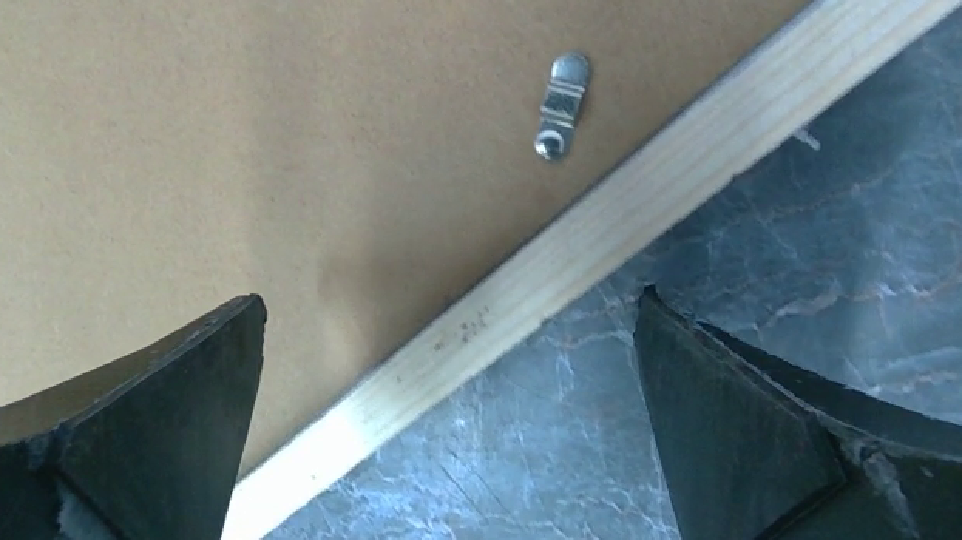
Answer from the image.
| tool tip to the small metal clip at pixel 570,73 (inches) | 2.3 |
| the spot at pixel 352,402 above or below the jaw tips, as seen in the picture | below |
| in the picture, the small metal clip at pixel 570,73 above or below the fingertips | above |
